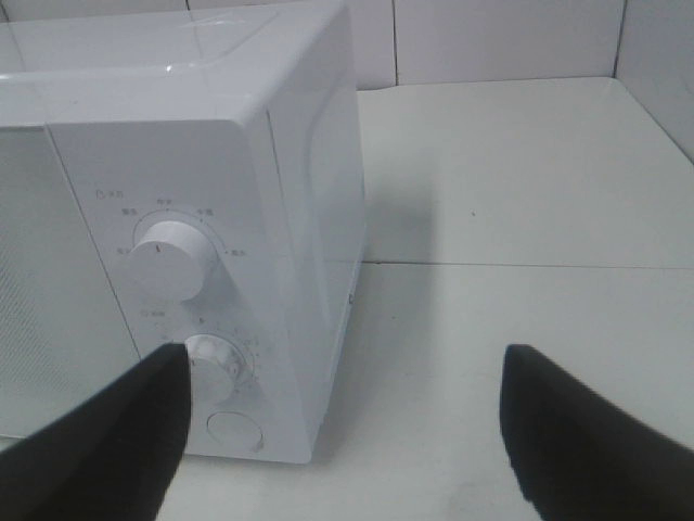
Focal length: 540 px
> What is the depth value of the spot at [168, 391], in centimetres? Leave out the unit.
10.3
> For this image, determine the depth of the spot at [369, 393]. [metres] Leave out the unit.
0.418
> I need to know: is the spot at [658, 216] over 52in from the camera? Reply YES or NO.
NO
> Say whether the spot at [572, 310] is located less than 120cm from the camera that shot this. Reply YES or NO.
YES
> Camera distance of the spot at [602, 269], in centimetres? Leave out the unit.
52.5
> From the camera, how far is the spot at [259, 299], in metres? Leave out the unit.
0.280
